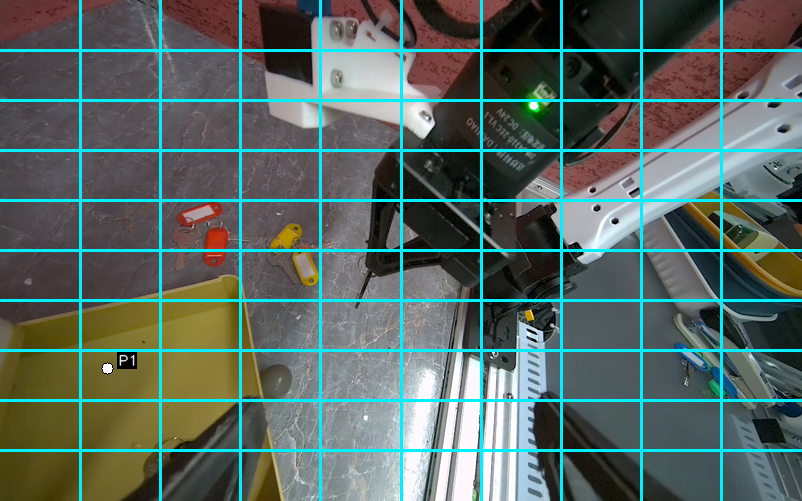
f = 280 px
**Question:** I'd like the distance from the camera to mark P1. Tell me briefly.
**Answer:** Mark P1 has a depth from the camera of 25.0 cm.

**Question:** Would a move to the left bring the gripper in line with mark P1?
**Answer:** Yes

